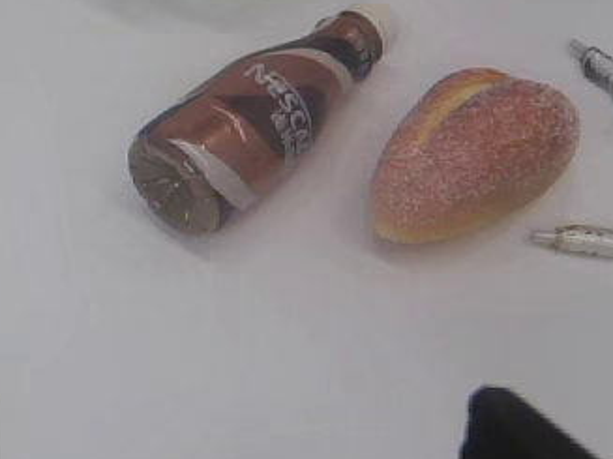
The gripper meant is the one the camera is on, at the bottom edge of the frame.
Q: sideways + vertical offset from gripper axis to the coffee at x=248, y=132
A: 1.2cm to the right, 4.0cm down
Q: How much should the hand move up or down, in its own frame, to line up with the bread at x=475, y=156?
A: 4.7cm down
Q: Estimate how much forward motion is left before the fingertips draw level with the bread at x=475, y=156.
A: about 27.7cm
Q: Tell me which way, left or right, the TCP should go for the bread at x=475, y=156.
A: right
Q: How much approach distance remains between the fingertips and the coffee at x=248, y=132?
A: about 29.3cm
